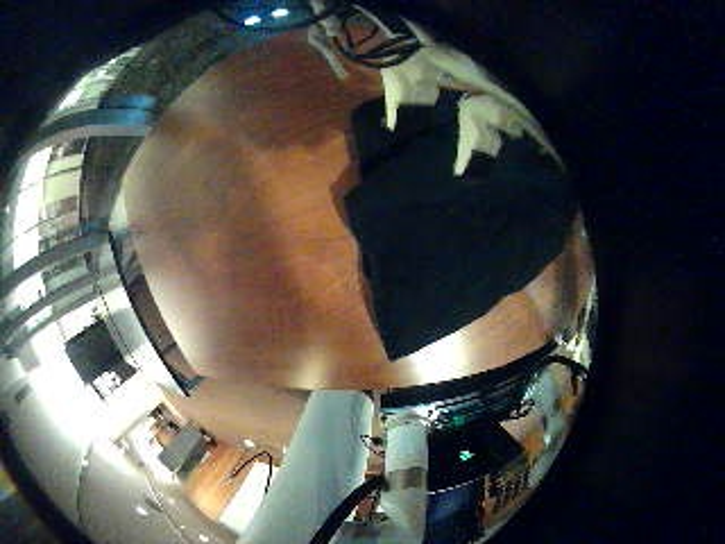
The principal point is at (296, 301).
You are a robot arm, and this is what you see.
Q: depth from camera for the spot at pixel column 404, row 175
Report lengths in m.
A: Depth: 0.101 metres.
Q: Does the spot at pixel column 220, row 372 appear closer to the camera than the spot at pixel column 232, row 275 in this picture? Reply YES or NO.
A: NO
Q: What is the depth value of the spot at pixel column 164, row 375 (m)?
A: It's about 0.638 metres away.
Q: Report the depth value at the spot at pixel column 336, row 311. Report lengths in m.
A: About 0.197 metres from the camera.
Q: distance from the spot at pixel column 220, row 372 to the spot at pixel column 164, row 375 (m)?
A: Close to 0.556 metres.
